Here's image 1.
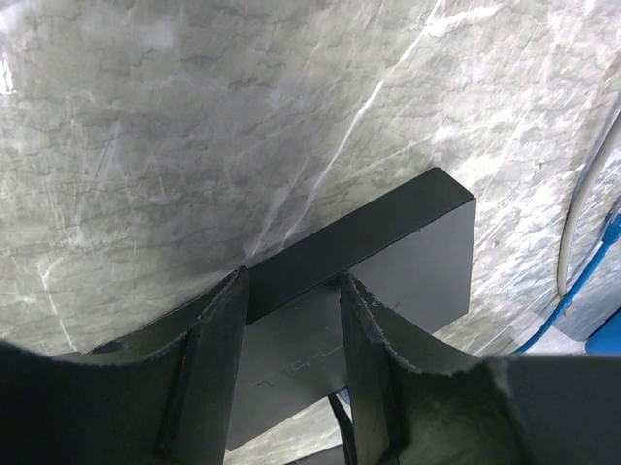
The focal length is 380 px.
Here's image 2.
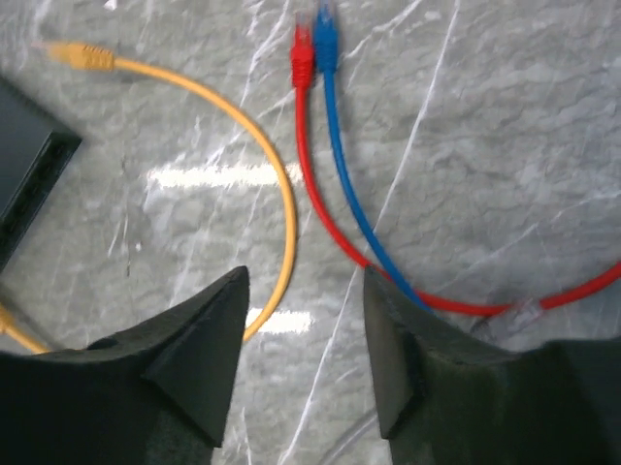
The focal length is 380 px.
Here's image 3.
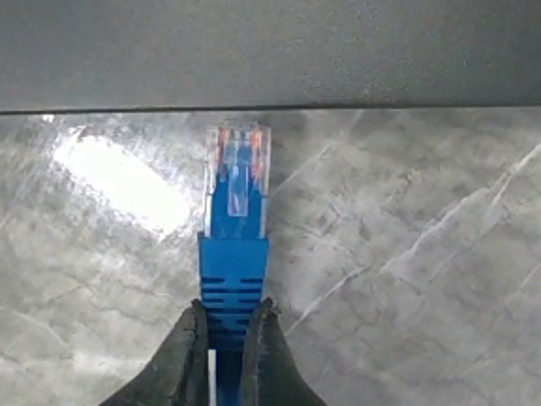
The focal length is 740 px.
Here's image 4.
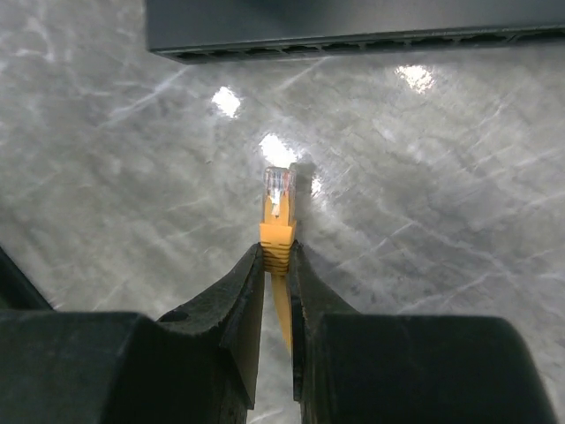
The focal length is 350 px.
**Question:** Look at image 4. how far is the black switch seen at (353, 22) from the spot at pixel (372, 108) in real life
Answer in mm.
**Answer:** 34 millimeters.

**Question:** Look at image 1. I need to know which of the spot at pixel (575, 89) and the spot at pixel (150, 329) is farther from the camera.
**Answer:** The spot at pixel (575, 89).

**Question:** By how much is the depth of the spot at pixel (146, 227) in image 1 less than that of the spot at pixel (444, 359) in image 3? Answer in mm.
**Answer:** 33 millimeters.

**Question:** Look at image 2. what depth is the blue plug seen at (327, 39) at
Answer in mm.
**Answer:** 216 millimeters.

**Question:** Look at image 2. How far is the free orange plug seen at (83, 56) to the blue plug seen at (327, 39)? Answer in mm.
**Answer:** 142 millimeters.

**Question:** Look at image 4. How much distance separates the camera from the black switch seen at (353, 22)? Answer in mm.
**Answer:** 105 millimeters.

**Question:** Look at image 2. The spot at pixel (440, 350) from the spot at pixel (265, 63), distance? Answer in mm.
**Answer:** 210 millimeters.

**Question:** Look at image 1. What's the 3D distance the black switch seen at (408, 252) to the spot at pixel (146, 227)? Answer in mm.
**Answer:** 100 millimeters.

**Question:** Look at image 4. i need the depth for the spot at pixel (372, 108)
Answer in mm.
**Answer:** 131 millimeters.

